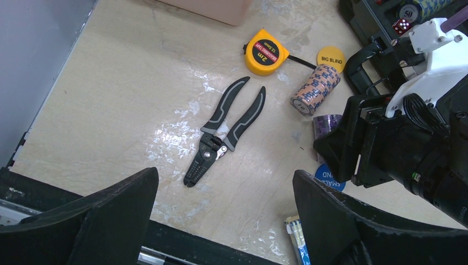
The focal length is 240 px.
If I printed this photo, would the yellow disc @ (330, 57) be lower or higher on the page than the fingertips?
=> higher
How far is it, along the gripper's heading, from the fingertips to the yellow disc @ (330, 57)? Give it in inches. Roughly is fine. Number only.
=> 10
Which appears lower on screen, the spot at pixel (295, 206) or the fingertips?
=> the spot at pixel (295, 206)
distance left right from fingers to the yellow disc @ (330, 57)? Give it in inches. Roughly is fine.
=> right: 6
